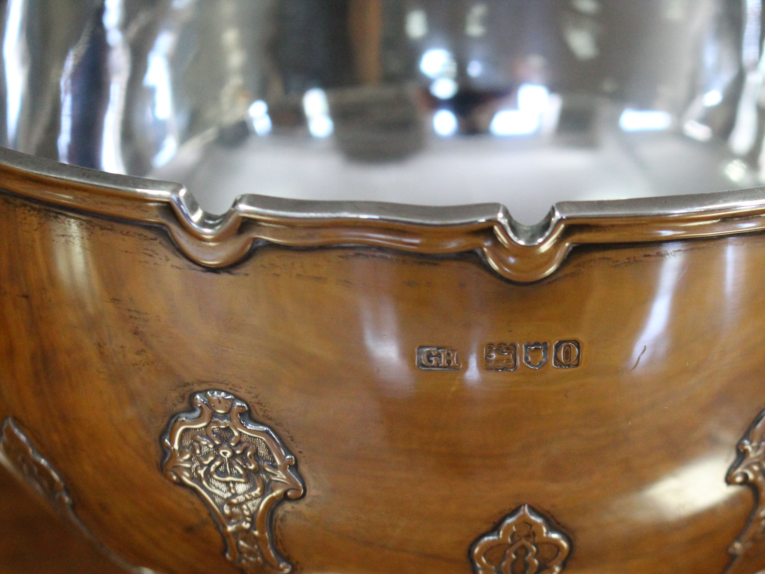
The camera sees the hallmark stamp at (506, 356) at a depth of 308 mm.
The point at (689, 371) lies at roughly 316 mm from the camera.
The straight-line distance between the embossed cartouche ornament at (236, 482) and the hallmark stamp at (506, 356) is 56 mm.
